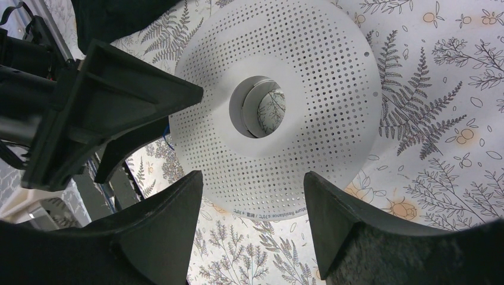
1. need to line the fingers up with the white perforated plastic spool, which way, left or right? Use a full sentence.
To bring the tool in line with the white perforated plastic spool, nudge it right.
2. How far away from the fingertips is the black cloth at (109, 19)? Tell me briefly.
The black cloth lies roughly 36.8 centimetres from the fingertips.
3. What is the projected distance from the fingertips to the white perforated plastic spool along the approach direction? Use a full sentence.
Looking down the gripper's axis, the fingertips are behind the white perforated plastic spool by 11.6 centimetres.
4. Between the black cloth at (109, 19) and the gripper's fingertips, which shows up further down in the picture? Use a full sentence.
In the picture, the gripper's fingertips appear further down.
